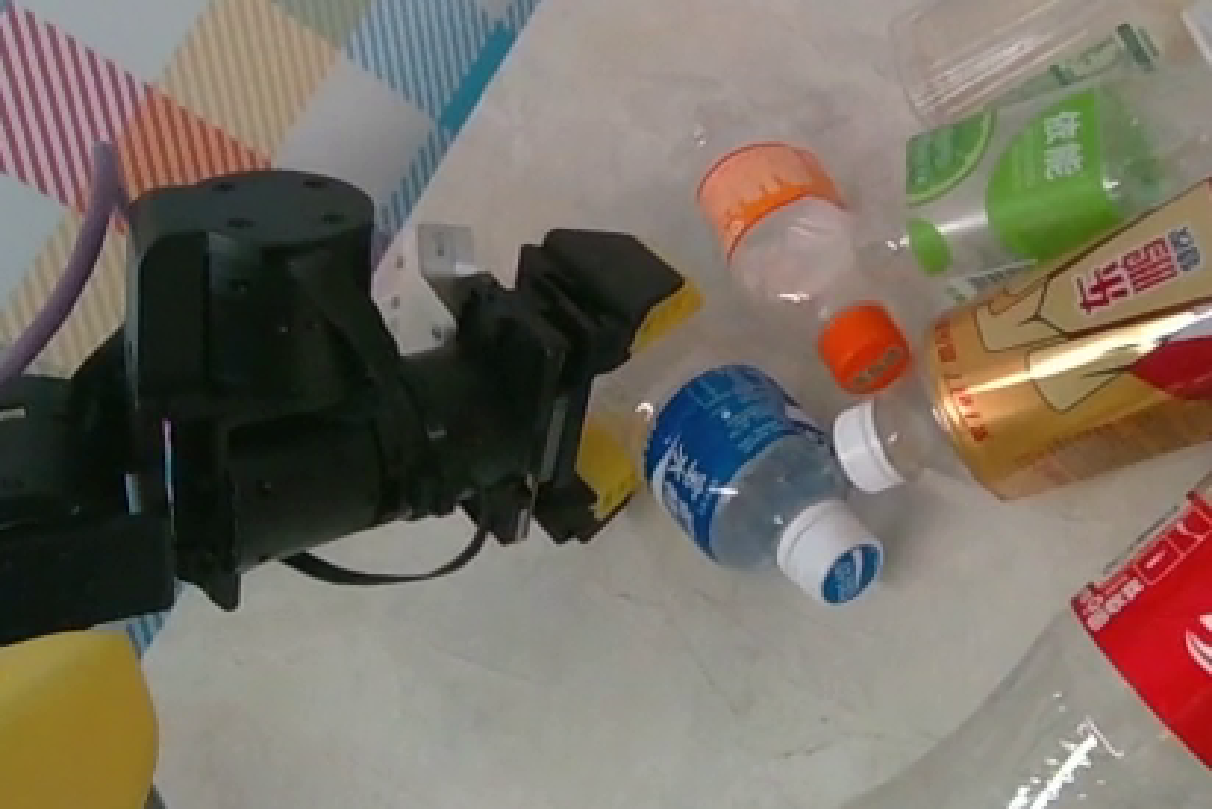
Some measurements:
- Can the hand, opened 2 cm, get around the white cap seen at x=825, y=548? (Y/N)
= N
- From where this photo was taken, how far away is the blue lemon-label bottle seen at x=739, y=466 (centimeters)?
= 39.5
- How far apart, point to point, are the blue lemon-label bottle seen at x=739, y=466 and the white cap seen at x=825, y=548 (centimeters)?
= 3.9
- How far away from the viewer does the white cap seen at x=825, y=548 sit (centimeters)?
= 38.3
